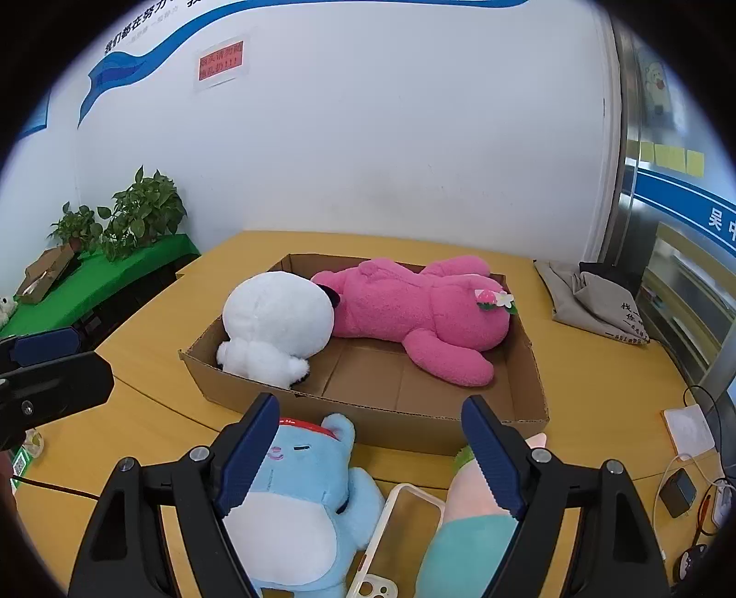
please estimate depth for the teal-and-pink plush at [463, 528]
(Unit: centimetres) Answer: That's 16.8 cm.
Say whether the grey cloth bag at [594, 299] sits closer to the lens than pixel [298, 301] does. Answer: no
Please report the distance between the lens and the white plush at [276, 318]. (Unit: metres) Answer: Looks like 0.343 m.
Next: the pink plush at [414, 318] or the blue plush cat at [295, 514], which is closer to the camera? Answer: The blue plush cat is closer.
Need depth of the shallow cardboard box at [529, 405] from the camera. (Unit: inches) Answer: It's about 12.0 in away.
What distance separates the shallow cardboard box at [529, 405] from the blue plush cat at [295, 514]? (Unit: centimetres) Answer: That's roughly 29.1 cm.
